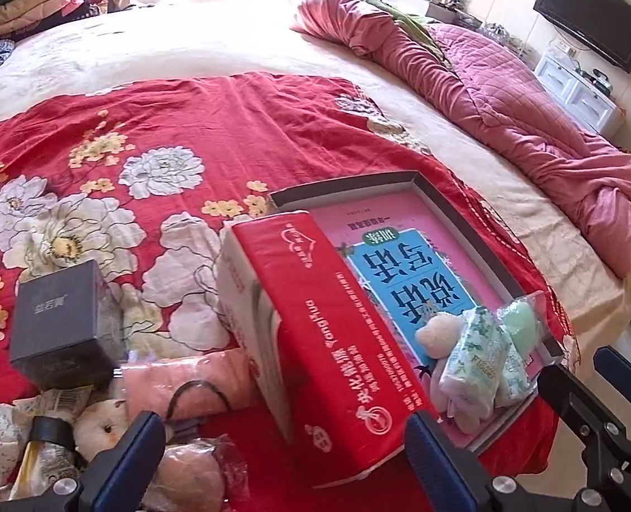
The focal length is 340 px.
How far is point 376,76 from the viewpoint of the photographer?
81.4 centimetres

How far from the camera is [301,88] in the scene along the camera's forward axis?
2.011ft

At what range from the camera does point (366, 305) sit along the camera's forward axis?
8.56 inches

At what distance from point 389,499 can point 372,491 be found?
0.017 m

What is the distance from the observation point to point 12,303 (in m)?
0.228

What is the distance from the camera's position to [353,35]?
885 millimetres

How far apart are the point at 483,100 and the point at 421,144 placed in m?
0.310

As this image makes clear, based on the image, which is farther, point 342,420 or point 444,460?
point 342,420

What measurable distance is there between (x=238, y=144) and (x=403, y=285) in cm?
28.7

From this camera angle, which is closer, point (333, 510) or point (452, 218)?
point (333, 510)

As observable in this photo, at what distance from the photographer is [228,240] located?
22.6 cm

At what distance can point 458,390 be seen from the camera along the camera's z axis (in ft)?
0.712

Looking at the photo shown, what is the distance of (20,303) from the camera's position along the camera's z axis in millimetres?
183

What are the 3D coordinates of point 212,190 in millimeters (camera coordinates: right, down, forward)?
(-115, -78, 375)

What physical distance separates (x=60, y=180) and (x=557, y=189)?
895mm

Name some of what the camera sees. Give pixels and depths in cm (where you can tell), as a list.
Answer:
- shallow grey tray (402,180): 44.1 cm
- dark grey box (59,317): 18.2 cm
- red tissue box (335,345): 19.0 cm
- cream plush toy (438,336): 26.8 cm
- clear bag (522,322)

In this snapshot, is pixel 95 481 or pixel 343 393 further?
pixel 343 393

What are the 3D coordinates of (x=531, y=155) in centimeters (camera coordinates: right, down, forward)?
(47.6, -24.6, 63.0)
